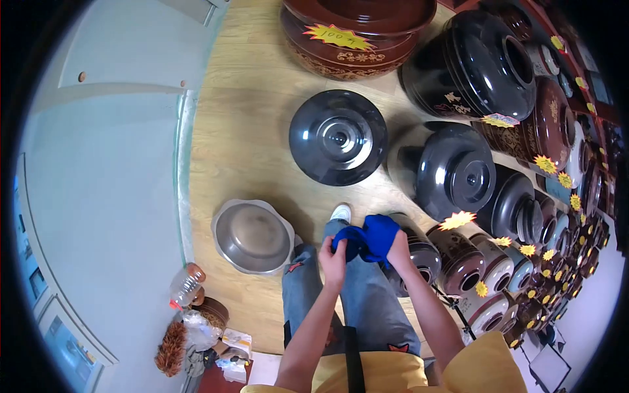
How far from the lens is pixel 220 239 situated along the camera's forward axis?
0.908m

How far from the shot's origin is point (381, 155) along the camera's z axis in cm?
59.5

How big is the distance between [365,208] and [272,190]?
444mm

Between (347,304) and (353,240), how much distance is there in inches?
8.70

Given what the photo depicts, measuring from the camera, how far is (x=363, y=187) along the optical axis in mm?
891

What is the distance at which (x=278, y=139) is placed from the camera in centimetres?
84.7

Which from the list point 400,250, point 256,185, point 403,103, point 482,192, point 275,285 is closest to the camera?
point 400,250

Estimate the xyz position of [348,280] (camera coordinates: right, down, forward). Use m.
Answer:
(0.078, 0.225, 0.589)

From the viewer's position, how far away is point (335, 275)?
15.81 inches

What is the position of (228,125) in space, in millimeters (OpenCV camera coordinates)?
(-429, -372, 789)

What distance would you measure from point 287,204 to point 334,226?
0.803 ft

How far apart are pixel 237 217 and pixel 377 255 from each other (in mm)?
736

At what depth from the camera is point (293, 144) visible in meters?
0.545

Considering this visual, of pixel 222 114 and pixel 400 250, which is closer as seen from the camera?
pixel 400 250

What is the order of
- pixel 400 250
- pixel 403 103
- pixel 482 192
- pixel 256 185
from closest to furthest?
pixel 400 250 → pixel 482 192 → pixel 403 103 → pixel 256 185

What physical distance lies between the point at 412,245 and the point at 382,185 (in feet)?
1.048

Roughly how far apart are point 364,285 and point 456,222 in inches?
14.65

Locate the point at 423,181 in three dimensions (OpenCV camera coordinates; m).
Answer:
(0.299, -0.076, 0.545)

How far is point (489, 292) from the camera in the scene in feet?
2.415

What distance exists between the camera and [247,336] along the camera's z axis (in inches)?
50.54

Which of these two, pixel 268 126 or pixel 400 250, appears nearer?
pixel 400 250

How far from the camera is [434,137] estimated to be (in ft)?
1.692

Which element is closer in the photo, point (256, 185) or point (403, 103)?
point (403, 103)
